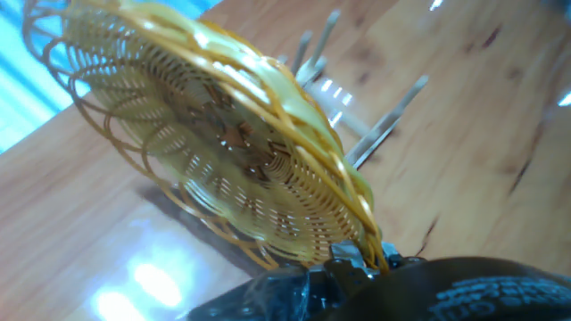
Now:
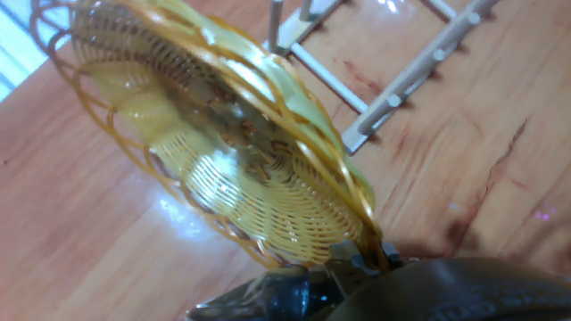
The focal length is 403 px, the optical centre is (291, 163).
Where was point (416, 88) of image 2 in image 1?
hidden
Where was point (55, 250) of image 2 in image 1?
out of view
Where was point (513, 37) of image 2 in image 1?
[416, 153]
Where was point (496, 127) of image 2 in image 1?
[409, 228]
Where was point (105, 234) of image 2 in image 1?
out of view
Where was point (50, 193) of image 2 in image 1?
out of view
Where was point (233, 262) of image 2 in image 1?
out of view
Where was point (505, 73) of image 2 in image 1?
[412, 182]
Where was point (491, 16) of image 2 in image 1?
[397, 136]
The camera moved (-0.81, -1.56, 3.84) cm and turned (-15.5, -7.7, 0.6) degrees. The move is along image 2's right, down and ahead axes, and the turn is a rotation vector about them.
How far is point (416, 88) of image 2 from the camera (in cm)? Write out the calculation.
Match in image 1: hidden, so can't triangulate
Depth by eye ≈ 39.2 cm
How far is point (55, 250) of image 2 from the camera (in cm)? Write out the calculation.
Match in image 1: out of view, so can't triangulate
Depth by eye ≈ 35.5 cm
